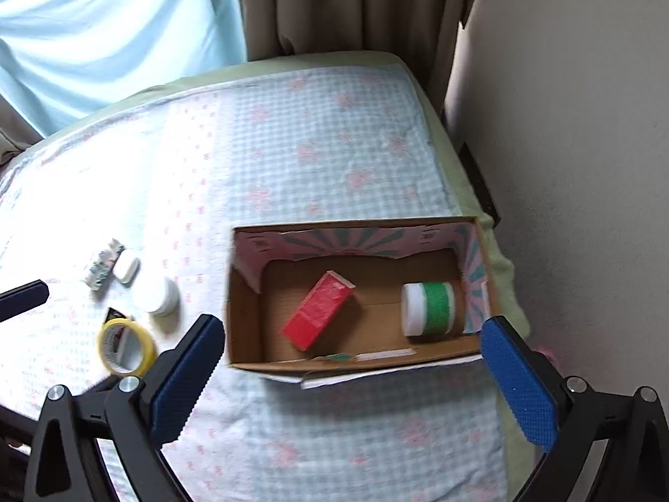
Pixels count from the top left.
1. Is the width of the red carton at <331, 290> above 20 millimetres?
Yes.
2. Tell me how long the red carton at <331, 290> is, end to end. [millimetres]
107 millimetres.
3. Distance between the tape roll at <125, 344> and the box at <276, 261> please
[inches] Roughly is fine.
12 inches.
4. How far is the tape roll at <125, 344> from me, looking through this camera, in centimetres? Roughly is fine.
39 centimetres.
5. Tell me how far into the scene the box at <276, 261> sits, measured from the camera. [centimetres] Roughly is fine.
45 centimetres.
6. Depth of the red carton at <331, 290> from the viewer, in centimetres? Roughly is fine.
39 centimetres.
